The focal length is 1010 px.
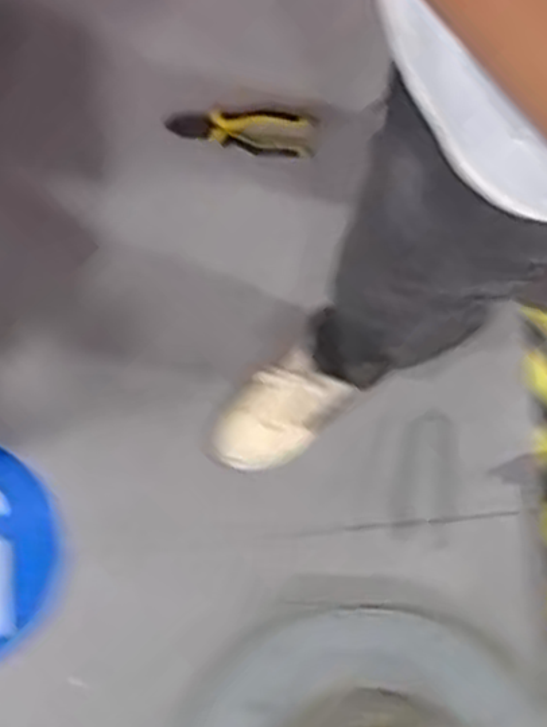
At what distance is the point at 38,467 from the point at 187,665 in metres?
0.30

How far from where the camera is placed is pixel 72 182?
132.1 centimetres

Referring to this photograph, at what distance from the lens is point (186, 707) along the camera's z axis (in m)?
1.21

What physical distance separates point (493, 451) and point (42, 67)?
31.14 inches

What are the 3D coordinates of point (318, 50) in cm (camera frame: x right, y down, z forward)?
(6.1, -42.3, 134.9)

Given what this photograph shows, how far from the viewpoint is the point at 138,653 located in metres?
1.23

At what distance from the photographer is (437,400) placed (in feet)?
4.27

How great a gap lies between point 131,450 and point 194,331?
17.3 cm

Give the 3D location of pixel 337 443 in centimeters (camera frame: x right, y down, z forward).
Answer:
(8.2, 10.2, 129.9)

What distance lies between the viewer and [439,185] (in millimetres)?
554

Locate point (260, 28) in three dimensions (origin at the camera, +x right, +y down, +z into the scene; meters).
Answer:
(-0.017, -0.451, 1.347)

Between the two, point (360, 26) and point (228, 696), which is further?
point (360, 26)

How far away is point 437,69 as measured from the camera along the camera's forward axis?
471mm

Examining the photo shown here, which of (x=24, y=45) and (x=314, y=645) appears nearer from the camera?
(x=314, y=645)

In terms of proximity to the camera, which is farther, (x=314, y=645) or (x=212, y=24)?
(x=212, y=24)

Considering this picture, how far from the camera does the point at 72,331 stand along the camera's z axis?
128.2cm

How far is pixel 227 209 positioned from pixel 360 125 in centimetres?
21.3

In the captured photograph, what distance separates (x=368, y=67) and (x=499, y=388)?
1.523 ft

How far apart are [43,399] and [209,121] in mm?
424

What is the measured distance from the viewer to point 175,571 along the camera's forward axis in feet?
4.11

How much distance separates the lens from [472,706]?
1208 millimetres
